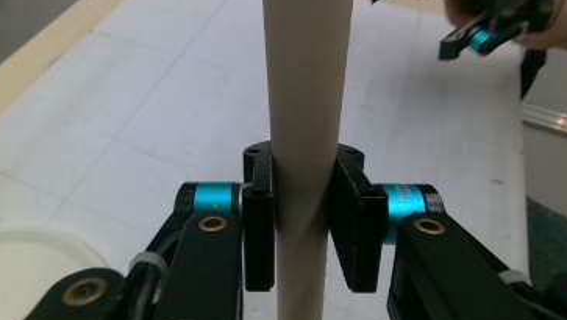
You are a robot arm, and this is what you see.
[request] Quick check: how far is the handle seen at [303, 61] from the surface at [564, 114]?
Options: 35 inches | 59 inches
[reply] 59 inches
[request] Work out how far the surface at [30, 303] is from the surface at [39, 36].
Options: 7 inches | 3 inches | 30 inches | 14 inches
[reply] 14 inches
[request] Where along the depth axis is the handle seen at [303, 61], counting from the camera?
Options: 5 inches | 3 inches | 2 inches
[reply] 3 inches
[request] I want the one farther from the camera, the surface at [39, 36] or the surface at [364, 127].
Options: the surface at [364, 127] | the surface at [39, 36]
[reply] the surface at [39, 36]
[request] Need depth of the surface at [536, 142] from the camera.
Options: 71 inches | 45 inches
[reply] 45 inches
